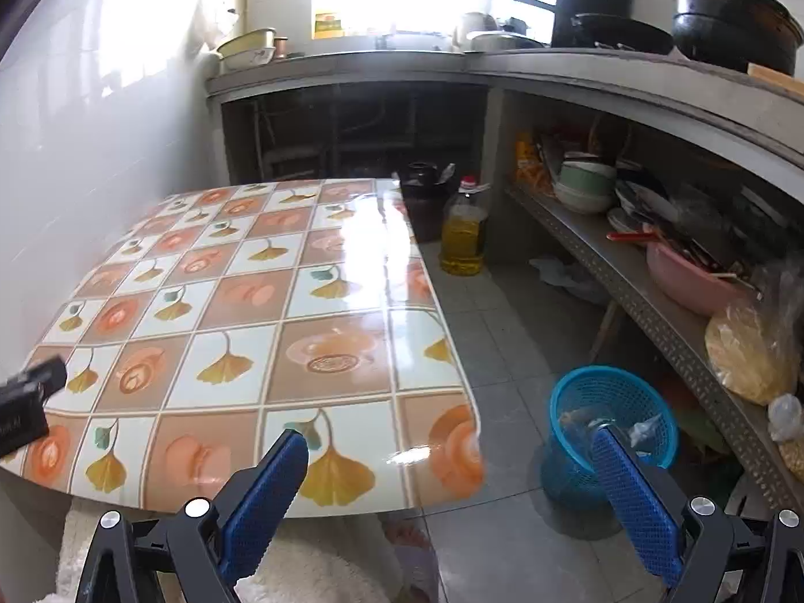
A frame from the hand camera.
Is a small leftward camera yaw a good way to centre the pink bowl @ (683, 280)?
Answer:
no
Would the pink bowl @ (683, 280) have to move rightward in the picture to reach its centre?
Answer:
no
